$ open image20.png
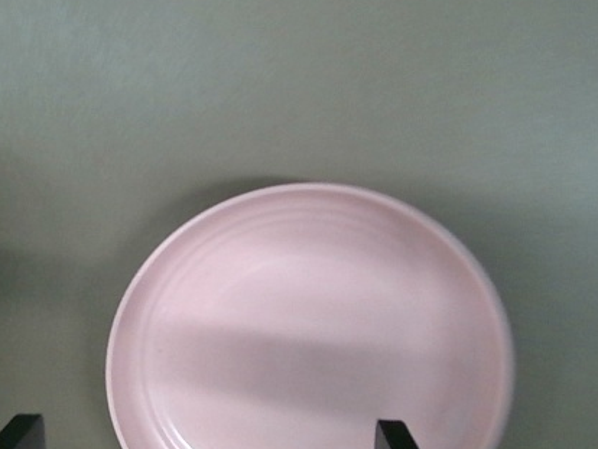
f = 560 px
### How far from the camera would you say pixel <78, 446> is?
About 296 millimetres.

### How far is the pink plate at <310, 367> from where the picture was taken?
About 297 millimetres.

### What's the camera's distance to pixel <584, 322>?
About 307 millimetres.

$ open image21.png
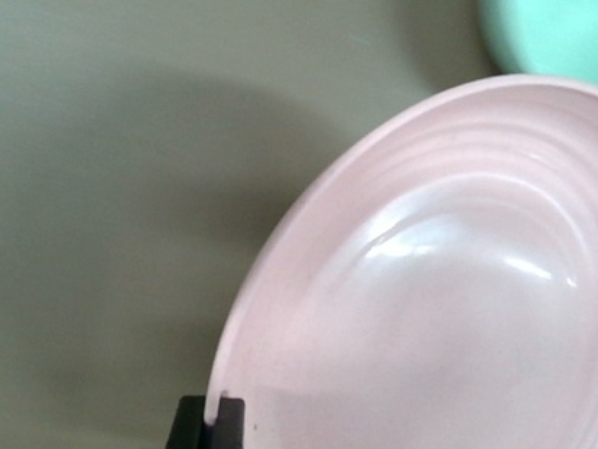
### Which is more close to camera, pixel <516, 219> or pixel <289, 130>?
Pixel <516, 219>.

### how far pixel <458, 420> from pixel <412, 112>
About 113 millimetres.

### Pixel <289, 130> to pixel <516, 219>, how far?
About 151 millimetres.

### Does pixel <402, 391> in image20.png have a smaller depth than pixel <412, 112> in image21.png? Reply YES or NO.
NO.

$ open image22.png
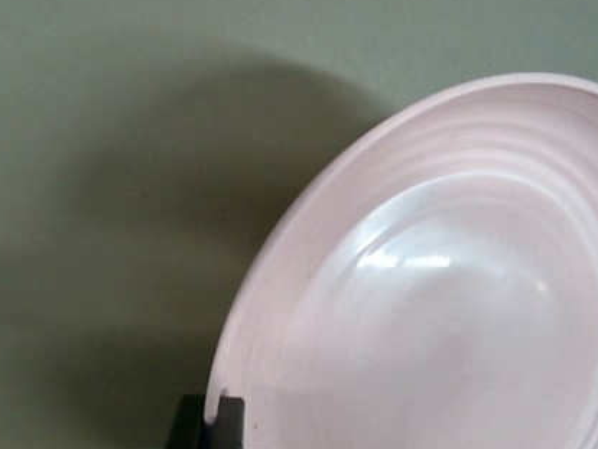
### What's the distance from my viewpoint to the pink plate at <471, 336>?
About 198 millimetres.

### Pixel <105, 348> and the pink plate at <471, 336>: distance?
About 153 millimetres.

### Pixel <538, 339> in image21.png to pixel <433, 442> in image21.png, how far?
About 50 millimetres.

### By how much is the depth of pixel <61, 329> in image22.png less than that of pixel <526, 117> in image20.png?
53 millimetres.

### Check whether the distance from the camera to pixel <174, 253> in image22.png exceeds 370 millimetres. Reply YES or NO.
NO.

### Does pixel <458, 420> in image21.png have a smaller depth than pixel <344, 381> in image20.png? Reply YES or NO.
YES.

